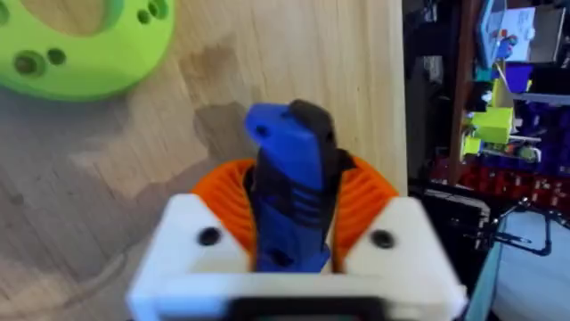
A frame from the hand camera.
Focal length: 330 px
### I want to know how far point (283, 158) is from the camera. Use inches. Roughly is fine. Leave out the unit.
7

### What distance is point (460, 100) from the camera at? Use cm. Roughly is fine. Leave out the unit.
116

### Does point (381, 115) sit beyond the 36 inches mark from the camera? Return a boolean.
false

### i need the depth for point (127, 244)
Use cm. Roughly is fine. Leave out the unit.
17

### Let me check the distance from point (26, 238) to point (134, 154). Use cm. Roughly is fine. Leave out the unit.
6

